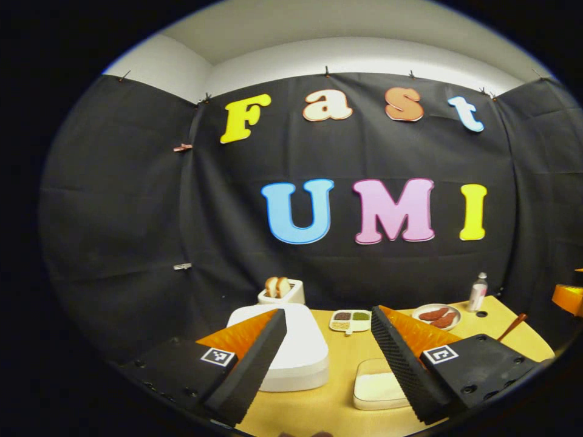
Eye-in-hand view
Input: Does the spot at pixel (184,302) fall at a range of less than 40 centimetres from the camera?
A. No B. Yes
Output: A. No
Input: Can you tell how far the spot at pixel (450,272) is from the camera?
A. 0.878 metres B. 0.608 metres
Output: B. 0.608 metres
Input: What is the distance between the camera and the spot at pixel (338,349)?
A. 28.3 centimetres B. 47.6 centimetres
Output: B. 47.6 centimetres
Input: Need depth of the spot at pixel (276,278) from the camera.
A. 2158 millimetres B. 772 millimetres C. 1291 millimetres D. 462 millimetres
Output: B. 772 millimetres
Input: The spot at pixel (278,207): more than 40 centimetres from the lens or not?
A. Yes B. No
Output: A. Yes
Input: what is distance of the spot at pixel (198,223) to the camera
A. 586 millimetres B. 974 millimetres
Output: B. 974 millimetres
